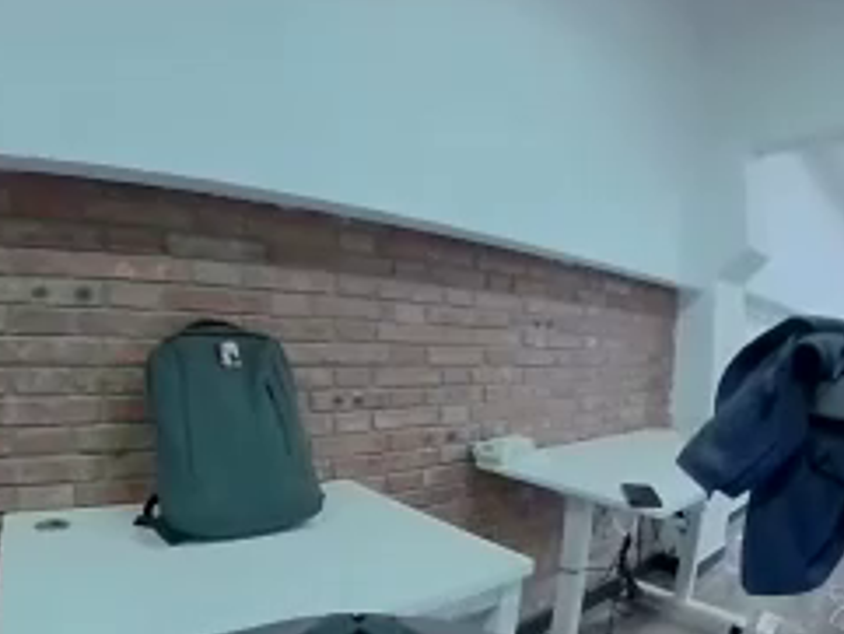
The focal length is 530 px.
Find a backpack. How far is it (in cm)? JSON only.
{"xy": [236, 474], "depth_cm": 89.2}
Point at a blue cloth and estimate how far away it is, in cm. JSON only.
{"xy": [810, 474], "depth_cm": 29.6}
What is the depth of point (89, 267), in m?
0.982
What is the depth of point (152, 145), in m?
0.891
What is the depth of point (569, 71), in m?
1.507
